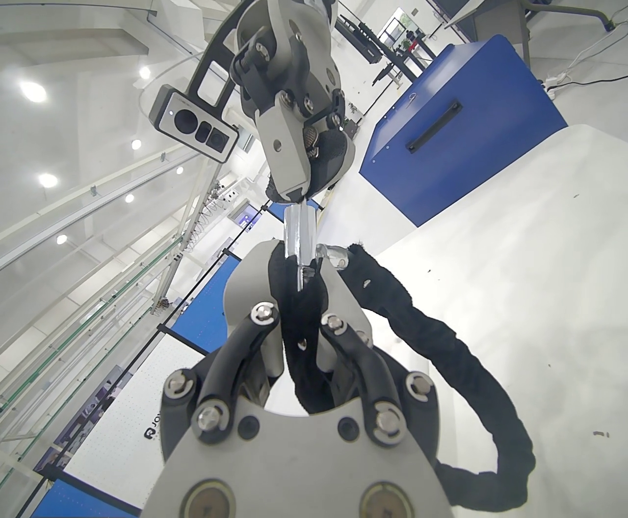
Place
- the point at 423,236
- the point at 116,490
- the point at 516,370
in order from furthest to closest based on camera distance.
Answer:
the point at 116,490
the point at 423,236
the point at 516,370

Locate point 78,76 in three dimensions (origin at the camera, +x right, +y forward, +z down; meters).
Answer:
(-2.805, 2.649, -2.358)

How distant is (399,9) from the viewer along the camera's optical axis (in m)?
4.130

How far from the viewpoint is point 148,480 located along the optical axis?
2.017 m

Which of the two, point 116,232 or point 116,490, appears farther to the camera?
point 116,232

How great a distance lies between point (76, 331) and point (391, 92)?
8.059 metres

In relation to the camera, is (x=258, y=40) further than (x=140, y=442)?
No

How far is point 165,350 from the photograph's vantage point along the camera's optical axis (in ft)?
8.174

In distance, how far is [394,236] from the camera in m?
2.019

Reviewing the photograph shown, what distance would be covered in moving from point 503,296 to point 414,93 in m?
0.862

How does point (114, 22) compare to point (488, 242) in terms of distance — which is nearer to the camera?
point (488, 242)

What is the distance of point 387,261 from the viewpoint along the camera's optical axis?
26.24 inches

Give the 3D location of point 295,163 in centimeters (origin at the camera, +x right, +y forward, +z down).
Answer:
(-0.3, 12.2, -5.2)

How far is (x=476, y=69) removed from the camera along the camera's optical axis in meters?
0.457

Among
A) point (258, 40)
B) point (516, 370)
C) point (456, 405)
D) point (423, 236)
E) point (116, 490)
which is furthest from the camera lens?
point (116, 490)

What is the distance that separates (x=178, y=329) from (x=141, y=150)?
3676mm

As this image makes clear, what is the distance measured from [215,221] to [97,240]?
100.46 inches

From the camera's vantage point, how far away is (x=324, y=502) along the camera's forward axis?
0.046 meters

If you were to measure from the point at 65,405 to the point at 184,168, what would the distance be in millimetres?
5407

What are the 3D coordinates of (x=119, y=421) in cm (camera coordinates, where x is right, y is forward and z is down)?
(-167.3, 203.7, 145.9)

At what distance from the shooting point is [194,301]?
301.4 centimetres

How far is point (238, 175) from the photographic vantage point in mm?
6576

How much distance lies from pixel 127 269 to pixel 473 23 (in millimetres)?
7028
